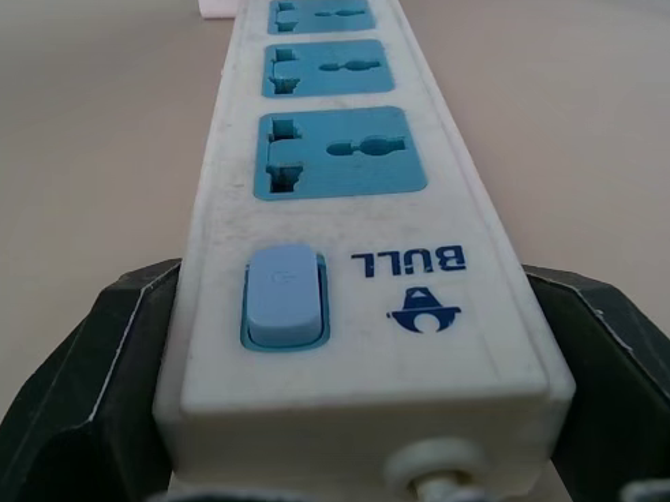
- Compute the norm of the vector from point [307, 124] to the blue switch seen at [284, 296]. I need it in cm.
- Roughly 4.9 centimeters in a straight line.
- Need the camera-distance difference: point [259, 14] minus point [470, 172]. I need it in cm.
- Around 6.8 centimeters, I think.
- Which one's further back, point [307, 124] or point [202, 388]?
- point [307, 124]
- Give me the range from the camera to the blue switch seen at [284, 296]. I need it in cm.
- Somewhere near 7.4 centimeters.
